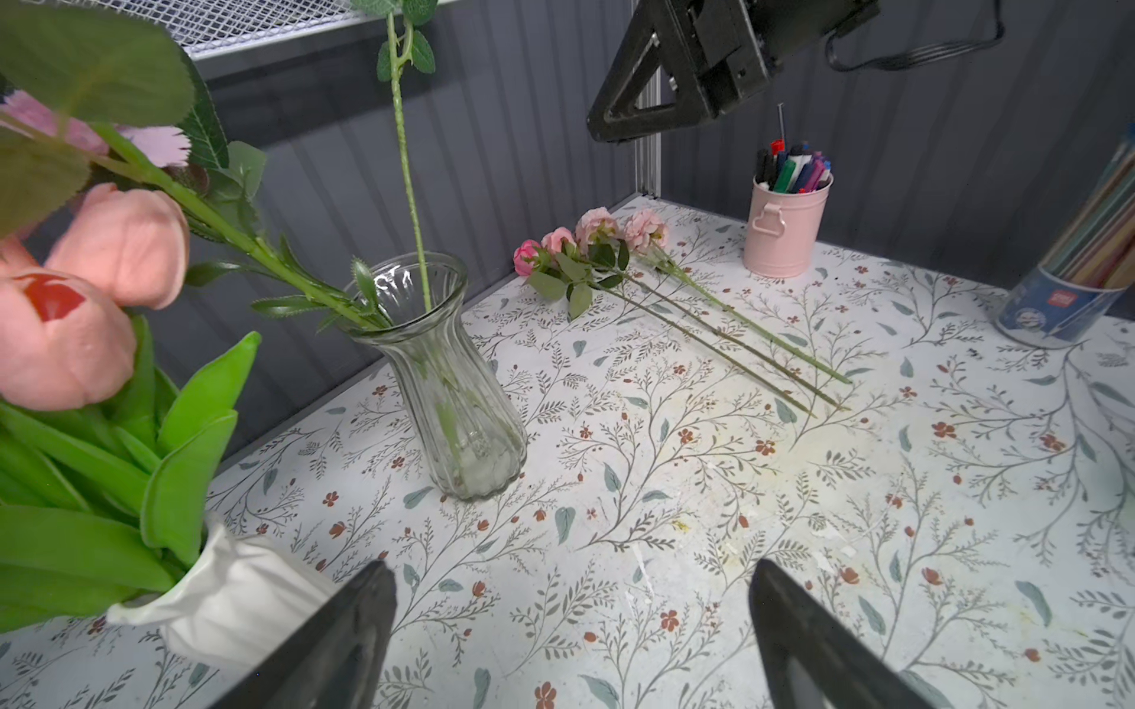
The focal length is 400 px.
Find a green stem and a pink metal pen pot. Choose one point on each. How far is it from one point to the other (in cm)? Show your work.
Green stem: pixel (392, 35), depth ≈ 27.1 cm
Pink metal pen pot: pixel (786, 217), depth ≈ 51.1 cm
Gap in the image plane ≈ 40.3 cm
Depth gap = 51.1 − 27.1 = 24.0 cm
Distance = √(gap in the image plane² + depth gap²) = √(40.3² + 24.0²) = 46.9 cm
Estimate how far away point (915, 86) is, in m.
0.50
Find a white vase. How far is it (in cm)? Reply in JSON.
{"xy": [250, 592], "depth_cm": 21.7}
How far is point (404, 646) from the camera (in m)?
0.32
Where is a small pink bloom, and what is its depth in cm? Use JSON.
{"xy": [124, 244], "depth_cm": 14.0}
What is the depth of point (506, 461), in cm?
37.9
